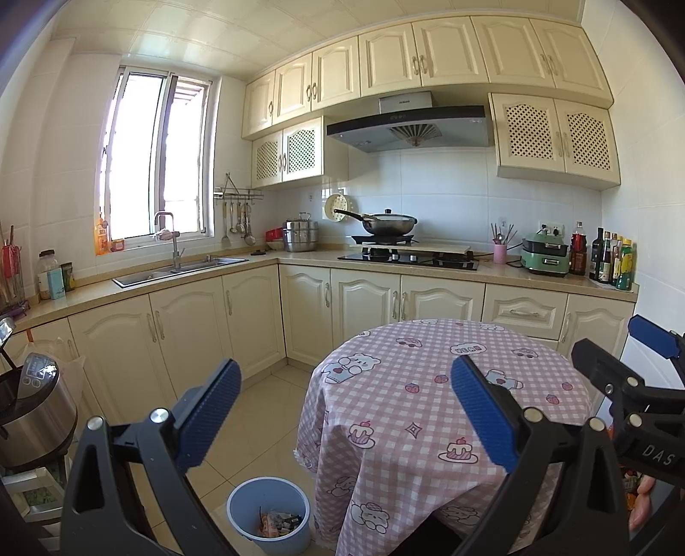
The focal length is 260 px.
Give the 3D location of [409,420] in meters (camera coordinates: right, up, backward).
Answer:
(0.099, -0.205, -0.357)

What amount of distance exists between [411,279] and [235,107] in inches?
78.17

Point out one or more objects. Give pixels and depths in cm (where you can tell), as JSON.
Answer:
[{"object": "wok", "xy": [390, 225], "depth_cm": 145.7}, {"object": "round table", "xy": [428, 411], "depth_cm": 37.6}, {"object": "green appliance", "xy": [546, 257], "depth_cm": 94.8}, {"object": "blue waste bin", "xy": [269, 513]}, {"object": "rice cooker", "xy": [34, 406]}, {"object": "sink", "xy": [184, 269]}]

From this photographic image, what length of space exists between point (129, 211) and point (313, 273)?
1.37 m

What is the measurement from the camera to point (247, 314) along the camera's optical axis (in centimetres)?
146.8

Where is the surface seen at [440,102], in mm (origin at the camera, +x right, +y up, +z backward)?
(572, 1095, -1222)

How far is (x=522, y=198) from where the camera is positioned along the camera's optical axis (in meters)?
1.29

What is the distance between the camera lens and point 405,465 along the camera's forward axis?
0.908 ft

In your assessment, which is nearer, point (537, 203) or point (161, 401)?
point (161, 401)

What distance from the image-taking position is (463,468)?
249mm

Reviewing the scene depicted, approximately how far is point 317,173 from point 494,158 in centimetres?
117.9

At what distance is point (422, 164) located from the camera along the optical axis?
1.59 m

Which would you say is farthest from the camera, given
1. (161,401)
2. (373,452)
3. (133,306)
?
(161,401)

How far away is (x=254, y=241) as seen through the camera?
83.01 inches

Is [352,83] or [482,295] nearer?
[482,295]

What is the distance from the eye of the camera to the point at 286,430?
118.7 cm

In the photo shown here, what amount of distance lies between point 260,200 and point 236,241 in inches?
16.91

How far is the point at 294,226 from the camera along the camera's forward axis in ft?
6.21
